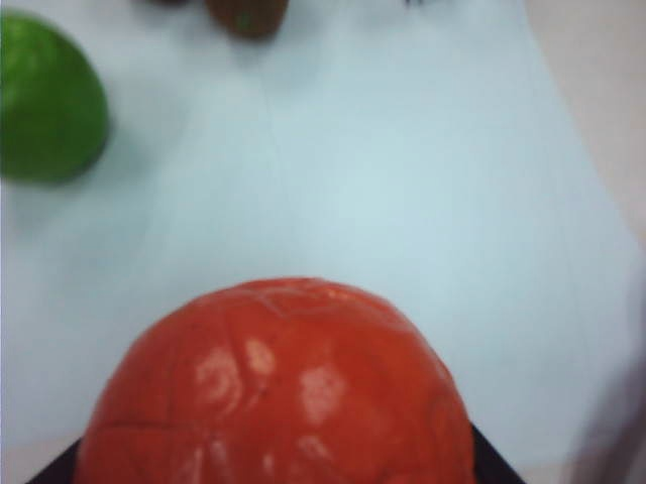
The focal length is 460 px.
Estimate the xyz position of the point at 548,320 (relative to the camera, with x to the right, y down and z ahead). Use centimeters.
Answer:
(10.5, 3.8, 22.1)

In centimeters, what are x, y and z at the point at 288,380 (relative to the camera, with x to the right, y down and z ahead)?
(-0.6, 2.1, 7.0)

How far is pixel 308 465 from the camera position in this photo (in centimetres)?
6.3

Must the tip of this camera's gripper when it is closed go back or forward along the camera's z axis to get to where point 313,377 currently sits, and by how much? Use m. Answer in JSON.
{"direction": "back", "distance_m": 0.025}

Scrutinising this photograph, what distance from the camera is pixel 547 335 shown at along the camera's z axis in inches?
8.59

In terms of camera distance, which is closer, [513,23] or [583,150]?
[583,150]

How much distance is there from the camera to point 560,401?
207mm

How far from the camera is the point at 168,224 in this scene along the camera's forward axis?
0.253m

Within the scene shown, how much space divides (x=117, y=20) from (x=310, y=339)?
1.052ft

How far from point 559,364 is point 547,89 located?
0.517 ft

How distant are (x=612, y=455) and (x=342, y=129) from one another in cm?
20.7

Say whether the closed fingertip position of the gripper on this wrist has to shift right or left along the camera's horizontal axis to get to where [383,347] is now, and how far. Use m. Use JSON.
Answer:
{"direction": "right", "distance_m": 0.018}

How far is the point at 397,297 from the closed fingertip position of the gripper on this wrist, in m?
0.140

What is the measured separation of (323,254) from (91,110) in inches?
5.54

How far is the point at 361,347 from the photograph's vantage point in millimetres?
77

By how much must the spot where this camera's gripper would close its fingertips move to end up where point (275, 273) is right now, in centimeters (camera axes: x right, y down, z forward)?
(-1.9, -2.0, 14.2)

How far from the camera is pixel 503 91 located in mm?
271

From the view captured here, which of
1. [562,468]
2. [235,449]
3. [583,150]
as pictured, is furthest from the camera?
[583,150]

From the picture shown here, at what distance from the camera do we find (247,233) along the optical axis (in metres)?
0.248

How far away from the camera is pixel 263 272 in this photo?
0.784ft

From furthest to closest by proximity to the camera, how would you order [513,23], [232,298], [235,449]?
[513,23] > [232,298] > [235,449]

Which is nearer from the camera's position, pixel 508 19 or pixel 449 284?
pixel 449 284

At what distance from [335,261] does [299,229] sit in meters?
0.027

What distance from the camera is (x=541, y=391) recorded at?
0.209 m

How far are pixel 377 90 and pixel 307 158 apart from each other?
0.062 meters

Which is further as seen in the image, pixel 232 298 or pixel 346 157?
pixel 346 157

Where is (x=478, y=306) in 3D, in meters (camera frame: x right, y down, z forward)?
(0.073, 0.032, 0.225)
